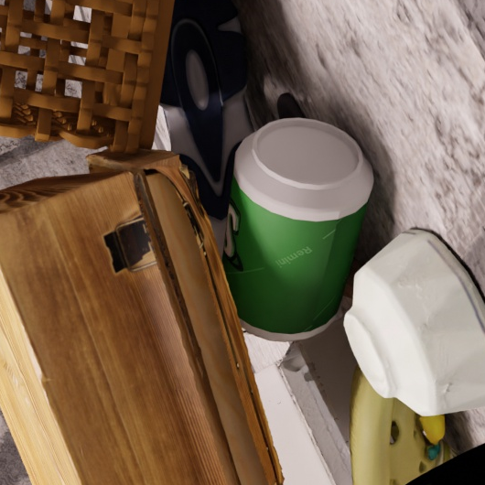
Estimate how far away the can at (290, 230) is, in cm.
55.8
